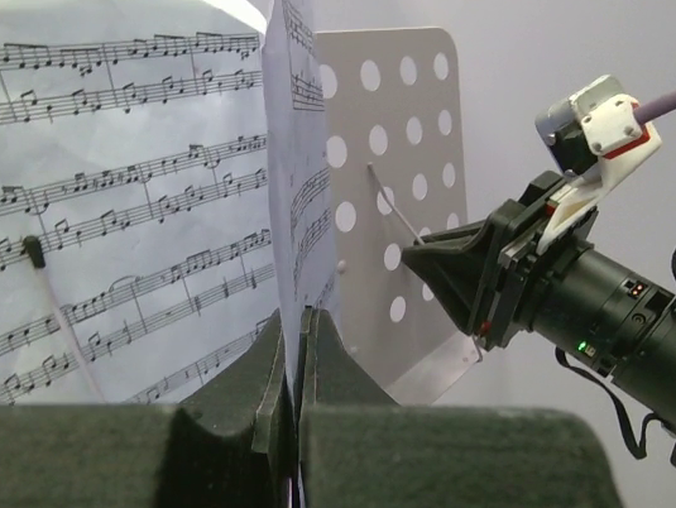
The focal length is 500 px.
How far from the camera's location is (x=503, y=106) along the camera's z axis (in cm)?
56.3

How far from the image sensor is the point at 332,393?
8.3 centimetres

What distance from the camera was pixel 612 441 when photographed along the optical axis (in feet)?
2.144

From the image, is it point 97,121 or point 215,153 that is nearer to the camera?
point 97,121

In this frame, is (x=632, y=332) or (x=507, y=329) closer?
(x=632, y=332)

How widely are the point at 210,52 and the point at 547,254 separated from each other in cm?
19.8

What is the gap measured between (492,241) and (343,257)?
0.099 meters

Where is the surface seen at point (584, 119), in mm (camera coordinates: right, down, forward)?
(109, -59, 220)

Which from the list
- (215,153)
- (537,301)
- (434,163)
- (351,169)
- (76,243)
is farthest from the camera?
(434,163)

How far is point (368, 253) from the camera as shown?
34.9 centimetres

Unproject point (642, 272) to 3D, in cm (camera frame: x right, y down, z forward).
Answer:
(34.9, 2.1, 57.1)

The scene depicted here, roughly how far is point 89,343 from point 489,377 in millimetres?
609

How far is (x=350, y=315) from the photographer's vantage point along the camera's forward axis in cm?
34.1

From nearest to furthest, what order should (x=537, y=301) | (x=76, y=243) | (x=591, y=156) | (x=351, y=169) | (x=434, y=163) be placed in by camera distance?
(x=76, y=243) → (x=591, y=156) → (x=537, y=301) → (x=351, y=169) → (x=434, y=163)

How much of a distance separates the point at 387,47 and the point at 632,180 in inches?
14.13

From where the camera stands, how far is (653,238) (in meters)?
0.558

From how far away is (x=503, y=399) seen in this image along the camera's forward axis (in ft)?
2.317

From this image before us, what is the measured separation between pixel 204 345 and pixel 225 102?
0.123 metres

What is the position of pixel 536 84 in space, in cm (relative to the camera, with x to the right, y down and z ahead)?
(21.8, -18.6, 54.6)

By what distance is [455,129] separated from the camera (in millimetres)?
417

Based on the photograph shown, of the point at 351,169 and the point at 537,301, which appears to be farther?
the point at 351,169

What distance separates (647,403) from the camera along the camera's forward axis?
0.830 ft
